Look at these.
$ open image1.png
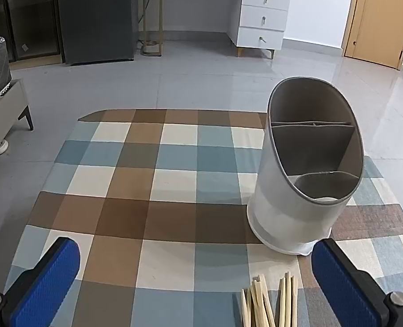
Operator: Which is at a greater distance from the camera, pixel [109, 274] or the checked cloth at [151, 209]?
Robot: The checked cloth at [151, 209].
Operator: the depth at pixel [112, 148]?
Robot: 17.6 inches.
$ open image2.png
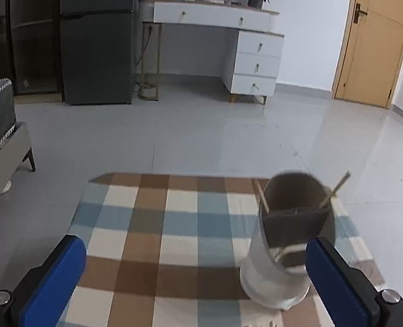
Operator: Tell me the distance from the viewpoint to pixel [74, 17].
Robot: 55.3 inches.
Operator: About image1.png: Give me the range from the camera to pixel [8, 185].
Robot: 31.6 inches.
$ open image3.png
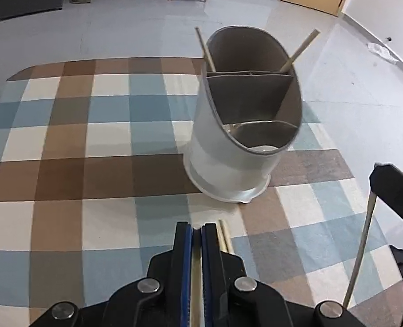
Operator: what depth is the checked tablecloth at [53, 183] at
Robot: 12.0 inches.
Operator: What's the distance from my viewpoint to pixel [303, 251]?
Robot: 12.5 inches.
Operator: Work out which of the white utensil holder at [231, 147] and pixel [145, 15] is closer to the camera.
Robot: The white utensil holder at [231, 147].
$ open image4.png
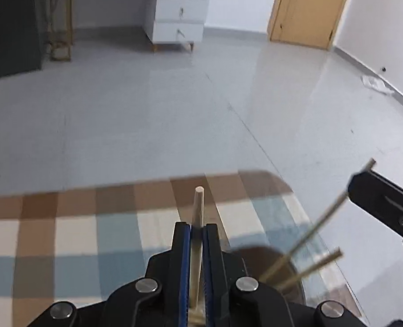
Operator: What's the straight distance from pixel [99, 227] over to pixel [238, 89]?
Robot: 51.2 inches.
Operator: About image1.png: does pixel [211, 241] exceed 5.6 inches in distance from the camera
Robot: Yes.
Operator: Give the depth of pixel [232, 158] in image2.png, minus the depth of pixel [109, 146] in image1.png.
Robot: 36.5 inches.
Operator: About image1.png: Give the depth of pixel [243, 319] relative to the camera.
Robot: 9.7 inches.
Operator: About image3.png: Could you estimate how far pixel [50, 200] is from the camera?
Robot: 11.4 inches.
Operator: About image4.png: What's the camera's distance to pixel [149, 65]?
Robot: 61.4 inches.
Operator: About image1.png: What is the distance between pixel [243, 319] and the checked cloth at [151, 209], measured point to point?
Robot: 7.2 inches.
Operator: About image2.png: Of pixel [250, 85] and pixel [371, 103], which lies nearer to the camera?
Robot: Pixel [250, 85].
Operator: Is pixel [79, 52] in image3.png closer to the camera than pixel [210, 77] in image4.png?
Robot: Yes.
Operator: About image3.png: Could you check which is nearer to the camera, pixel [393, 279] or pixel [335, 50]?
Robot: Pixel [393, 279].
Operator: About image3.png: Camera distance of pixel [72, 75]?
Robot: 17.2 inches.
